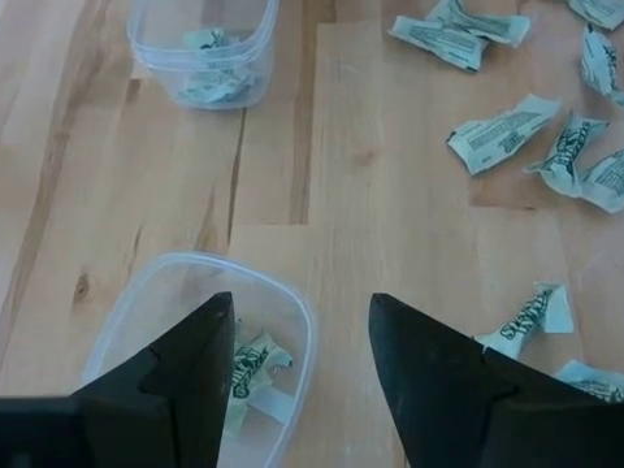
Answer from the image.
### How much do I need to move up or down, in my own frame, to center the gripper on the small pale green wrinkly packet at (583, 129)?
up: 3.4 cm

### How much reach is still needed along the approach axis to get level with the small pale green wrinkly packet at (583, 129)?
about 13.4 cm

### Quick one: lateral offset from the jaws to the small pale green wrinkly packet at (583, 129)?
right: 16.0 cm

